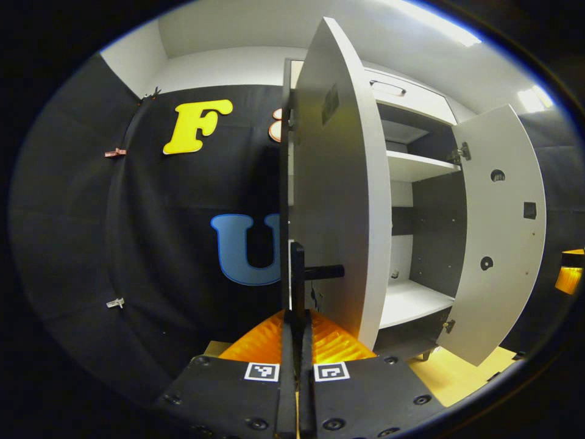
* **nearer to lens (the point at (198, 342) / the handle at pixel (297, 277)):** the handle at pixel (297, 277)
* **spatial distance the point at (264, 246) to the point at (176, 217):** 36.6 cm
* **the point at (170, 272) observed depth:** 66.4 cm
